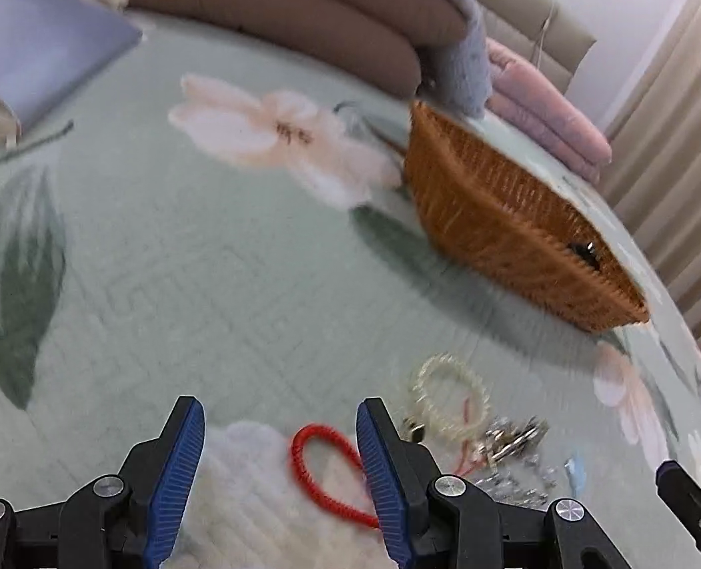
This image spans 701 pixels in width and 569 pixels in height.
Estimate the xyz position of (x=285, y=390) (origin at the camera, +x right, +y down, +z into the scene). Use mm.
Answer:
(-26, 44, 164)

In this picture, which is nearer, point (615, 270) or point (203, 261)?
point (203, 261)

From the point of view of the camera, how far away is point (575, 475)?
220 millimetres

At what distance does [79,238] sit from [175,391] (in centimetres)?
8.8

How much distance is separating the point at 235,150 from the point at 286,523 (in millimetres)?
237

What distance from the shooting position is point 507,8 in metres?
1.46

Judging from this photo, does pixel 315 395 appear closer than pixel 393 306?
Yes

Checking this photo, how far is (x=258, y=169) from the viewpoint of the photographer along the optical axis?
0.27 m

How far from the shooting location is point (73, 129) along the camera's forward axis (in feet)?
0.67

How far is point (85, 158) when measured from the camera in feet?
0.63

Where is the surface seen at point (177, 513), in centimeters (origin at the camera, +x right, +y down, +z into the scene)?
(-3.9, 5.4, 7.9)

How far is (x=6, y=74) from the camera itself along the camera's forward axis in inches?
6.64

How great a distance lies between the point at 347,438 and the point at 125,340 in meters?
0.10

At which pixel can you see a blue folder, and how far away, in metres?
(6, 38), 0.178 metres

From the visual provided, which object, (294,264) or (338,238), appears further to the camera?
(338,238)

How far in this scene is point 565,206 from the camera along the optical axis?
461mm

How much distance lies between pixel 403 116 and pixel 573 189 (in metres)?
0.74

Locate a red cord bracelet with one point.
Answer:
(326, 475)

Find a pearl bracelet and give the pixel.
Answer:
[449, 392]

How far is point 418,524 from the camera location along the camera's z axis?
0.07m
